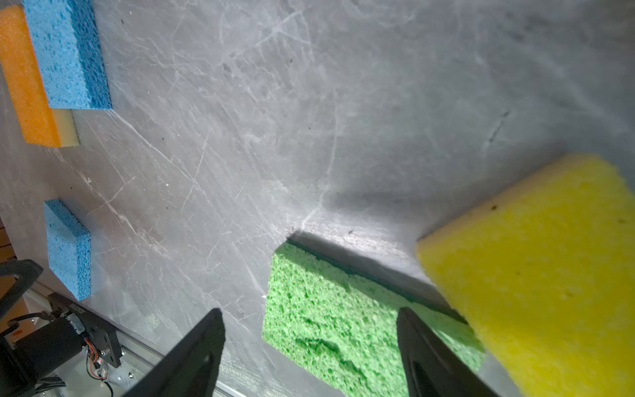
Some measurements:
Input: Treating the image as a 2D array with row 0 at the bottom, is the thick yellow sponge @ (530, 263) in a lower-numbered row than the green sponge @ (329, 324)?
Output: no
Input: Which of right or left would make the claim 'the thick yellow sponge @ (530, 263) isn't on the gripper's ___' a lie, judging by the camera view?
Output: right
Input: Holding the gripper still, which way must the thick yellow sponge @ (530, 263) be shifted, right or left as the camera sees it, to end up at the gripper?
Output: left
